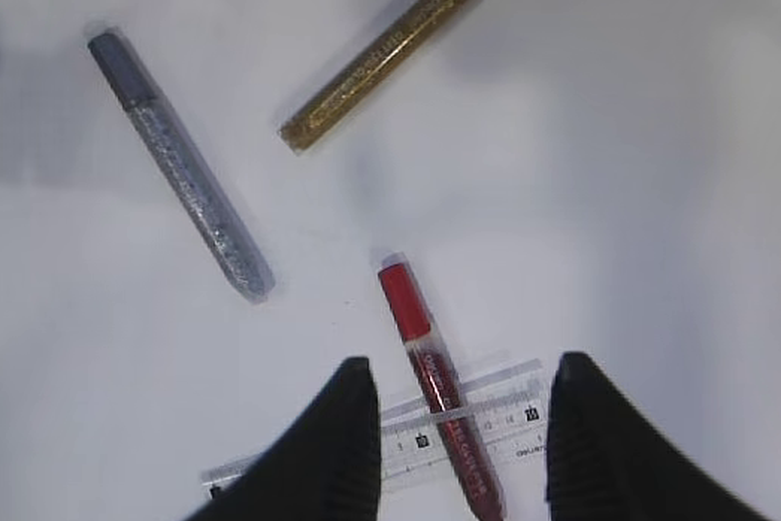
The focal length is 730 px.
Relative to where the jaws point in the wrist view, the ruler at (508,400) is thirteen centimetres down.
To line up with the silver glue pen at (218,224), the gripper must shift left.
The depth of the silver glue pen at (218,224) is thirty-two centimetres.
The red glue pen at (424,347) is located twenty centimetres from the end effector's fingertips.
The approach depth from the fingertips to the ruler at (508,400) is about sixteen centimetres.
Relative to the gripper, the ruler at (508,400) is on the right.
